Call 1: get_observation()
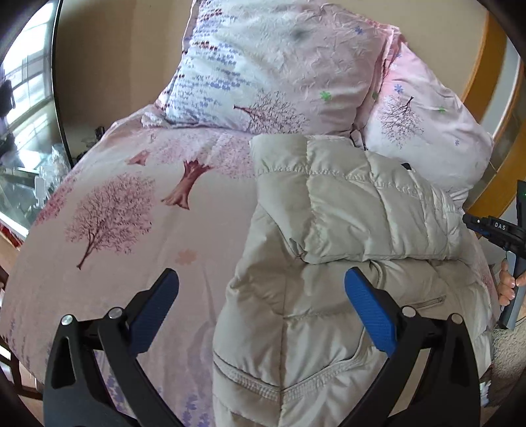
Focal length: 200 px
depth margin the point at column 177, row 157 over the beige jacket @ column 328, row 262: 0.109 m
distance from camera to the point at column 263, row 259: 0.175 m
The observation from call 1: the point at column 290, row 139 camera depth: 0.282 m
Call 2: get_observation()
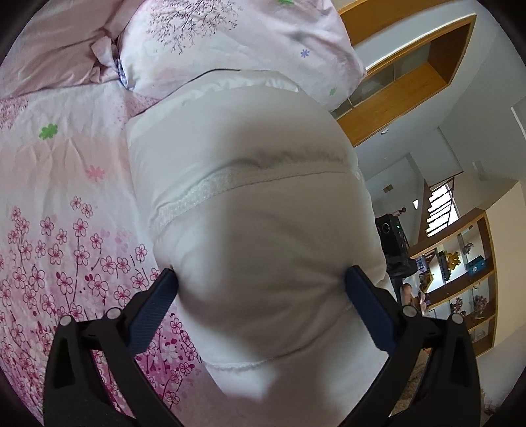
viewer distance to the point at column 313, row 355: 0.082 m
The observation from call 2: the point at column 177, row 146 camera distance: 0.103 m
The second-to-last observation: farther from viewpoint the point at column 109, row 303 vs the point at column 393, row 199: the point at column 393, row 199
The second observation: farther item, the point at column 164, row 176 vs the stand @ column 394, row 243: the stand @ column 394, row 243
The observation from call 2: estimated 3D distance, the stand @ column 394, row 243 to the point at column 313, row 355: 0.308 m
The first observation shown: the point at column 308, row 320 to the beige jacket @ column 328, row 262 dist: 0.067 m
